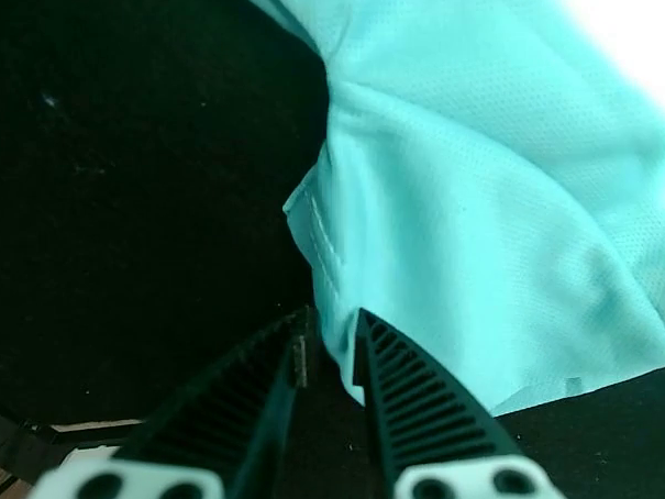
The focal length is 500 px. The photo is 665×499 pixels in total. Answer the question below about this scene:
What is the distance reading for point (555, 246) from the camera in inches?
6.10

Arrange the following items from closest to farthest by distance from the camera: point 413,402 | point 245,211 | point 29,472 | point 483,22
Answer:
1. point 413,402
2. point 483,22
3. point 245,211
4. point 29,472

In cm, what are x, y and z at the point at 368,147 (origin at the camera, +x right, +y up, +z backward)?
(1.0, 2.9, -14.1)

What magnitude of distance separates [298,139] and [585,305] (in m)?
0.108

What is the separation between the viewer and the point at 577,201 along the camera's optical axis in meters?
0.151

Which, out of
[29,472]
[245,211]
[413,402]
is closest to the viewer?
[413,402]

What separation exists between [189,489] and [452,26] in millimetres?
119

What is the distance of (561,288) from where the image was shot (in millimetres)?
162

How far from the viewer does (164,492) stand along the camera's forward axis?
0.072m

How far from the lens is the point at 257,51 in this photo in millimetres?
144

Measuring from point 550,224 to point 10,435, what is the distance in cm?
24.6

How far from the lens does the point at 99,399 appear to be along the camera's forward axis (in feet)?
0.725

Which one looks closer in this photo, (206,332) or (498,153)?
(498,153)

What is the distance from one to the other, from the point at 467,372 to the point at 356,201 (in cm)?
7.2

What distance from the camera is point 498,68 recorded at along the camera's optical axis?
131 millimetres

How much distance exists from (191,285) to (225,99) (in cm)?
7.2

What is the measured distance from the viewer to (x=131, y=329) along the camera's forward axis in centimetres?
20.0

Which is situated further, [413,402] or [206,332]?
[206,332]

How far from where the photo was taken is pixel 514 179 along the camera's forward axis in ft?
0.477

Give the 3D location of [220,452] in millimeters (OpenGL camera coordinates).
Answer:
(-19, -35, -86)

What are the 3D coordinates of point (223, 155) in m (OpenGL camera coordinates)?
(-0.035, 0.030, -0.160)

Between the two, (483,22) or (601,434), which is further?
(601,434)

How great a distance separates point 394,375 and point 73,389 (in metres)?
0.173
